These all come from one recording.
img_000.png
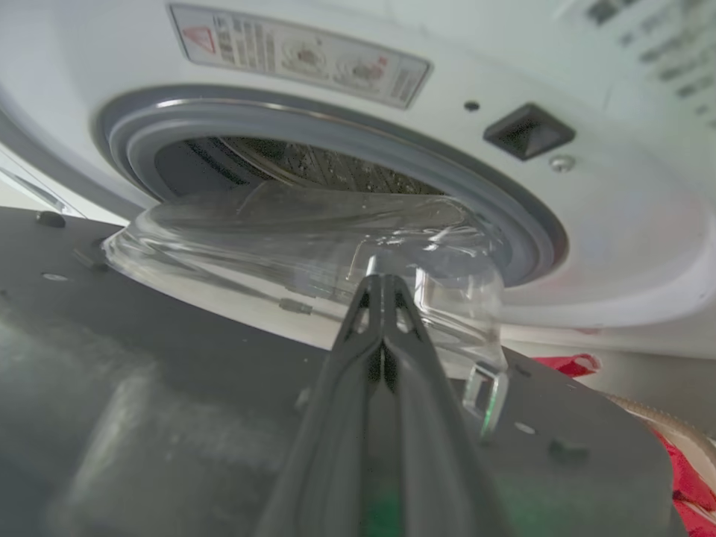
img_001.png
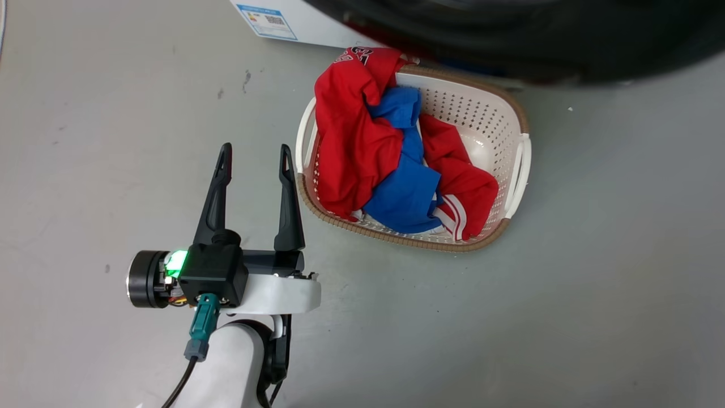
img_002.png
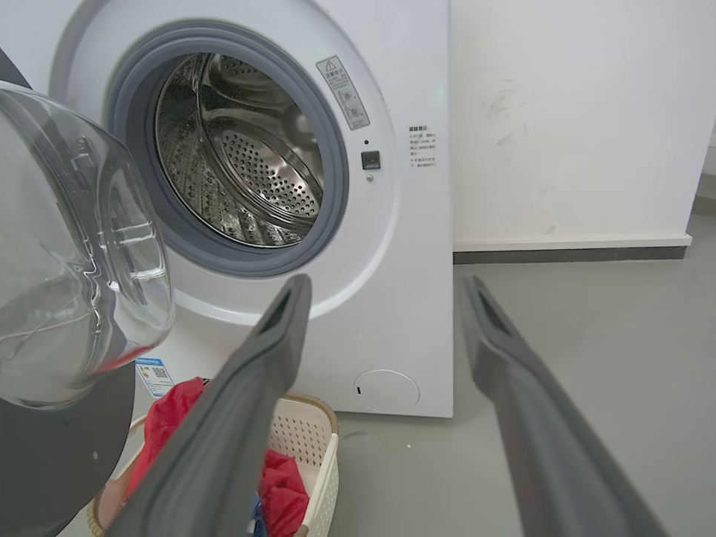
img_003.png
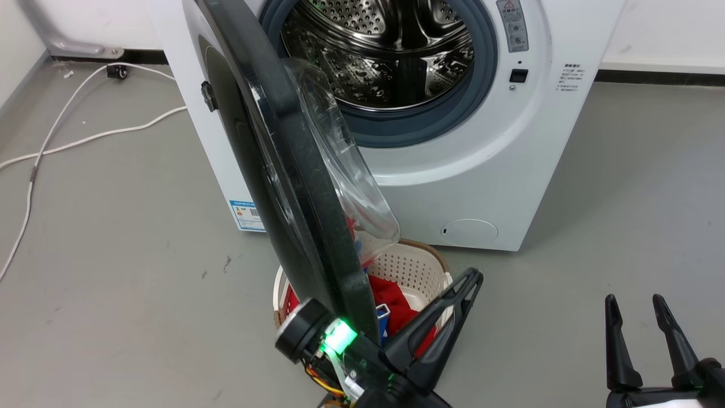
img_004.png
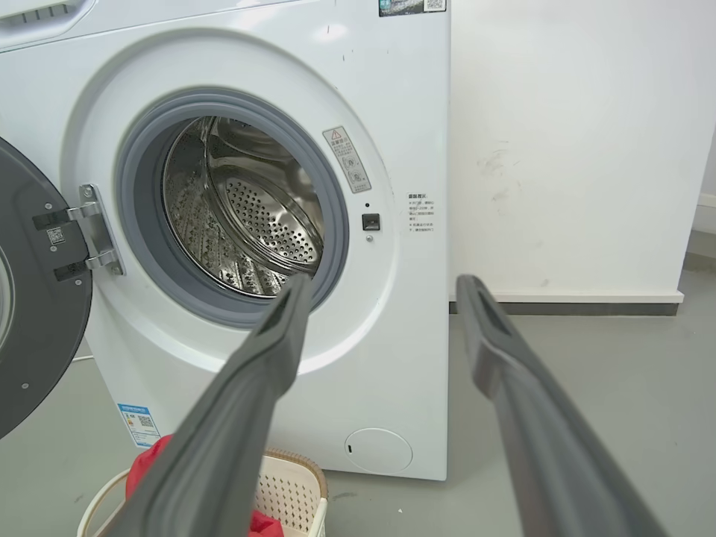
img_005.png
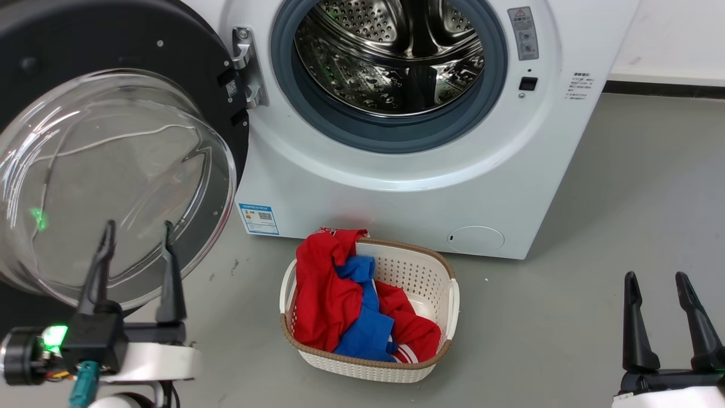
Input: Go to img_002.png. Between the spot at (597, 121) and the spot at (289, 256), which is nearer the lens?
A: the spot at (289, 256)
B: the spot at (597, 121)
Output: A: the spot at (289, 256)
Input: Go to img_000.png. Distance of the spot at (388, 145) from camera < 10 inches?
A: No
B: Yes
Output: B: Yes
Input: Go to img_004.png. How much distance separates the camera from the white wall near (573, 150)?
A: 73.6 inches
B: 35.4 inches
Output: B: 35.4 inches
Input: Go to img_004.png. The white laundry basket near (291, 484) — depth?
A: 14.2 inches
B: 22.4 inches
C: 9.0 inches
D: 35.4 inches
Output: B: 22.4 inches
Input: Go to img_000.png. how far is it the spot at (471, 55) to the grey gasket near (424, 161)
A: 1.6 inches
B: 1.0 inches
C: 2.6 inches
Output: C: 2.6 inches
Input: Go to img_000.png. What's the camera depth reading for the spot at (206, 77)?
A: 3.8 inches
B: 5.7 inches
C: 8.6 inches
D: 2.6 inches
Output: B: 5.7 inches
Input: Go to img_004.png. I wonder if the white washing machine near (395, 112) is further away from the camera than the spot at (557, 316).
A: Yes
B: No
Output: B: No
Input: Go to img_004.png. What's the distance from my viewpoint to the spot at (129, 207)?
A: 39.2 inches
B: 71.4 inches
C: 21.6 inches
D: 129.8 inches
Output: C: 21.6 inches
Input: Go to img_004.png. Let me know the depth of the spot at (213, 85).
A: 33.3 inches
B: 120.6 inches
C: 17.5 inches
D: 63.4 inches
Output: C: 17.5 inches
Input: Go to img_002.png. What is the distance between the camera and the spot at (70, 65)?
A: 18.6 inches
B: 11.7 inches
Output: A: 18.6 inches
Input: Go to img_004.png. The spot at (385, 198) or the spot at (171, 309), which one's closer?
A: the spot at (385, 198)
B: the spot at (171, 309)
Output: A: the spot at (385, 198)
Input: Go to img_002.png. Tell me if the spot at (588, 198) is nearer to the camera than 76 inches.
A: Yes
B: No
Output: A: Yes
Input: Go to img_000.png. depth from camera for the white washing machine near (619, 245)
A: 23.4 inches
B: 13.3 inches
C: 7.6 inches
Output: C: 7.6 inches
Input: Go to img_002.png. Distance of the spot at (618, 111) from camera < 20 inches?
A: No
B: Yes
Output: A: No
